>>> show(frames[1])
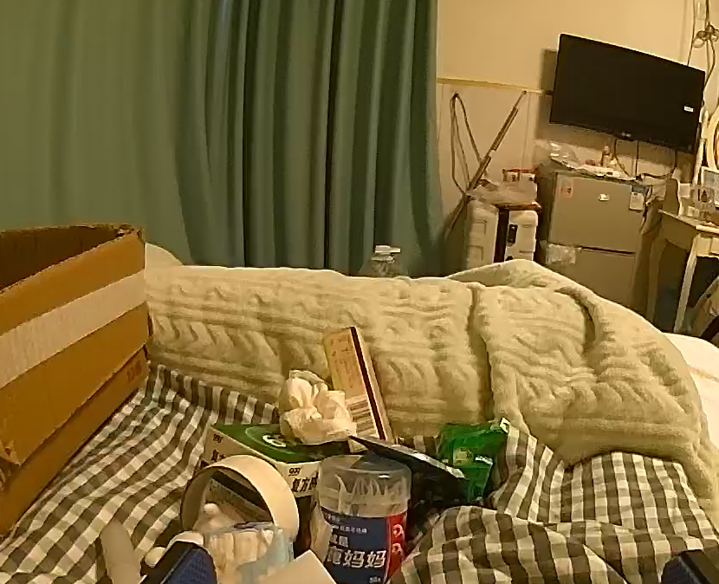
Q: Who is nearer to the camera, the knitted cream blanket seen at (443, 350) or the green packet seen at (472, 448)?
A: the green packet
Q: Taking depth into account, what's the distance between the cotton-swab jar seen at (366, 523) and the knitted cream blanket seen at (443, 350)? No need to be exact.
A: 9 inches
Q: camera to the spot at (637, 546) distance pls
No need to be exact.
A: 9 inches
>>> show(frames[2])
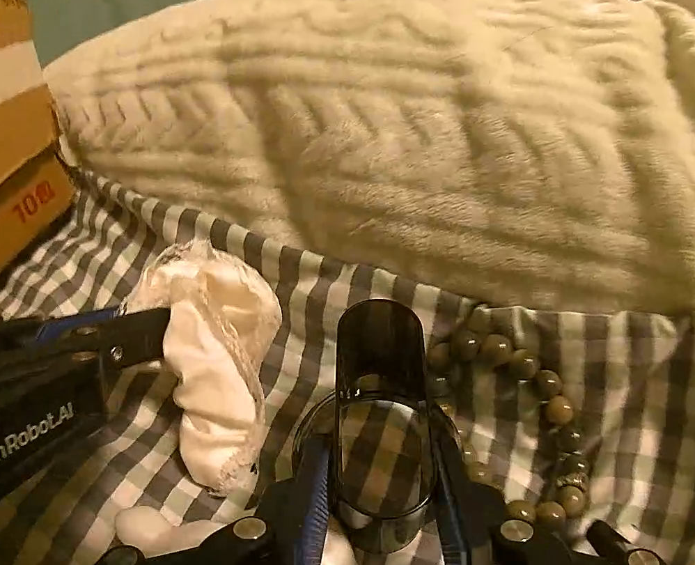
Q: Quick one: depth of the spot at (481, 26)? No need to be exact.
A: 7 inches
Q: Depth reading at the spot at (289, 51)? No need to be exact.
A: 8 inches
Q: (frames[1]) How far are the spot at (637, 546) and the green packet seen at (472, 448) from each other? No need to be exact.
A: 7 inches
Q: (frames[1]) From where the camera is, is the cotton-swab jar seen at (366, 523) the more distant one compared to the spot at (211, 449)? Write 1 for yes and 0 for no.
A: 0
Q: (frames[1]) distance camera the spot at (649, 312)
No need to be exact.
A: 87 inches
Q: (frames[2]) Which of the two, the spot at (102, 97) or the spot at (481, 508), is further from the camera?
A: the spot at (102, 97)
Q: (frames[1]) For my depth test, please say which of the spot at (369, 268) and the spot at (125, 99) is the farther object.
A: the spot at (369, 268)
